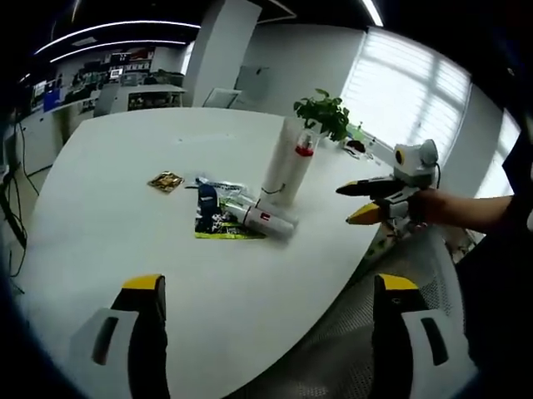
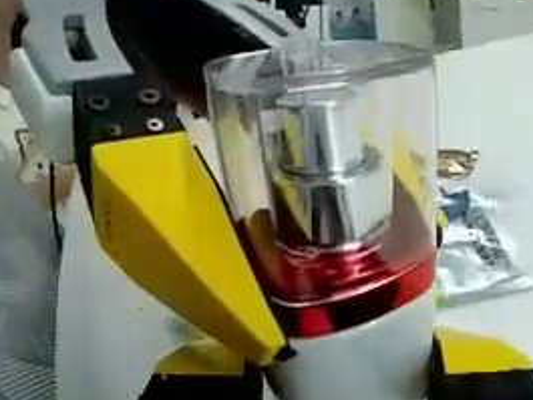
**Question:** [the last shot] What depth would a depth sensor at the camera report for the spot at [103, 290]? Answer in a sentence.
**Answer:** Looking through the camera, the spot at [103, 290] is about 0.33 metres away.

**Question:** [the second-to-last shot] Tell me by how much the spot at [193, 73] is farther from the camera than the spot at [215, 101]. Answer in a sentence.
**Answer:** Relative to the spot at [215, 101], the spot at [193, 73] is further back by 0.96 metres.

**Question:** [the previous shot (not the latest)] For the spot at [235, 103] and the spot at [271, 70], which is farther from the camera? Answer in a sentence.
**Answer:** Between the spot at [235, 103] and the spot at [271, 70], the more distant from the lens is the spot at [235, 103].

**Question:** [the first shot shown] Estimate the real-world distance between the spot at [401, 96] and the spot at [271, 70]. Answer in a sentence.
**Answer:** The segment joining the spot at [401, 96] and the spot at [271, 70] has a length of 2.36 metres.

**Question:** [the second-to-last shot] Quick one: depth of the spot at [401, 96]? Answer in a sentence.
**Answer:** The camera is separated from the spot at [401, 96] by 1.58 metres.

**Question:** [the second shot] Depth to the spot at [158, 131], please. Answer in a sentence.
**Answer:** In camera coordinates, the spot at [158, 131] has a depth of 0.08 metres.

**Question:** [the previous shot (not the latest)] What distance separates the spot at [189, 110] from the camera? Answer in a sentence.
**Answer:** The distance between the lens and the spot at [189, 110] is 0.89 metres.

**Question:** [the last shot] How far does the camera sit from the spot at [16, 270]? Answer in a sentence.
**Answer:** Measured from the camera, the spot at [16, 270] is 0.33 metres away.

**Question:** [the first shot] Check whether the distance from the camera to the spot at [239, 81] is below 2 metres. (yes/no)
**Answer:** No

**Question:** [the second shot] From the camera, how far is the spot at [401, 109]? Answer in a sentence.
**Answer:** From where the picture was taken, the spot at [401, 109] is about 0.07 metres away.

